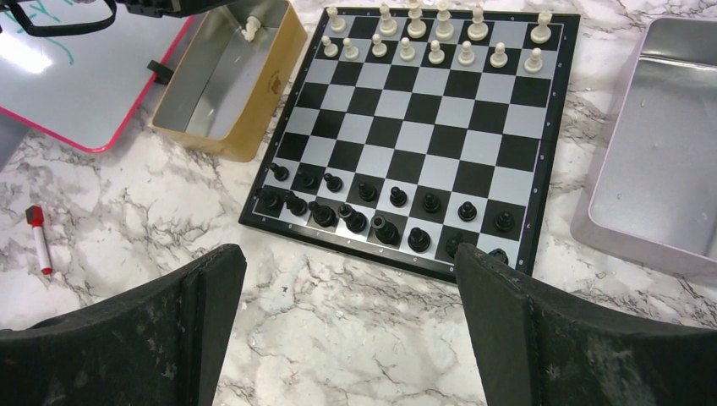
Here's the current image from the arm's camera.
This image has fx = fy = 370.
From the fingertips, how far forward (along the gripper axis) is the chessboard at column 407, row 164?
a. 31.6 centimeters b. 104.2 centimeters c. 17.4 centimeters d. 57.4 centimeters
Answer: c. 17.4 centimeters
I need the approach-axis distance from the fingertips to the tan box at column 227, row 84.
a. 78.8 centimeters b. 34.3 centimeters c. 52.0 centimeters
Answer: b. 34.3 centimeters
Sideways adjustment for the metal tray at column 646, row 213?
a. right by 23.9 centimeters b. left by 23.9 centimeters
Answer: a. right by 23.9 centimeters
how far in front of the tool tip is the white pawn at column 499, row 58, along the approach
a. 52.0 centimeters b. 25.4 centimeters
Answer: b. 25.4 centimeters
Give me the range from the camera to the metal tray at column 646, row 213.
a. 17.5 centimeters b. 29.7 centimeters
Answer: b. 29.7 centimeters
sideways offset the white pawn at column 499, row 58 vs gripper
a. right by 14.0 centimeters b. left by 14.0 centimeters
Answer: a. right by 14.0 centimeters
